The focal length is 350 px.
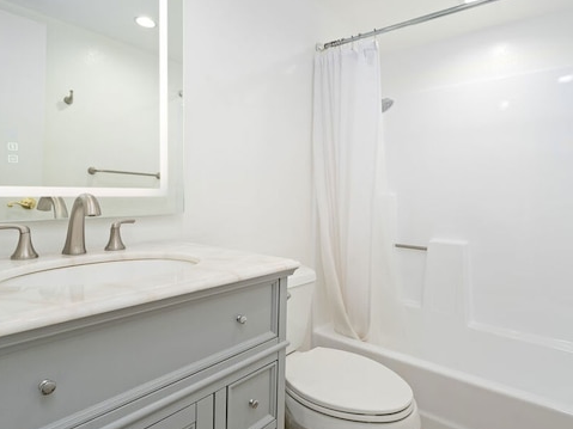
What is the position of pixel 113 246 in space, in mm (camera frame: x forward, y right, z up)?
(1154, -543, -101)

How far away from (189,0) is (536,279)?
2.23 meters

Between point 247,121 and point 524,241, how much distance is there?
1.71 metres

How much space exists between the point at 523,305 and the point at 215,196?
1831mm

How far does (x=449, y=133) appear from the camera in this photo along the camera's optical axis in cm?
220

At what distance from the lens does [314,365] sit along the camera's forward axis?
1.40 m

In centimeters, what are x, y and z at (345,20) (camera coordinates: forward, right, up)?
(212, 37, 121)

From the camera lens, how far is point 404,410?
1.12 m

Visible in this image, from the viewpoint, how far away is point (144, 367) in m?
0.72

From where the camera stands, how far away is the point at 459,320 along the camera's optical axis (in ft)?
6.87

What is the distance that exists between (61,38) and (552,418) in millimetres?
2091

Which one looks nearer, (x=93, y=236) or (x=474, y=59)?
(x=93, y=236)

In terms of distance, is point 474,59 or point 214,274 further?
point 474,59

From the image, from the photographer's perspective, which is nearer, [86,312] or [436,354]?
[86,312]

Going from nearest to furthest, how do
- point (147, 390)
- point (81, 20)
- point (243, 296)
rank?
point (147, 390) < point (243, 296) < point (81, 20)

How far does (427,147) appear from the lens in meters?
2.29

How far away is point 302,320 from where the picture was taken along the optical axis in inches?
58.6

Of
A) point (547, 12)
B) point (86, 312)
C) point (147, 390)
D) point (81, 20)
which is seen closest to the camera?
point (86, 312)

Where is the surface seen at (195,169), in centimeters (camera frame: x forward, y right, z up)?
(141, -35, 18)

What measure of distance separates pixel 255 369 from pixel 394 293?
41.1 inches

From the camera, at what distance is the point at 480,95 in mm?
2066

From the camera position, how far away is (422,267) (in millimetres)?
2286

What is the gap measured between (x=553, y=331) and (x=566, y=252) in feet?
1.46
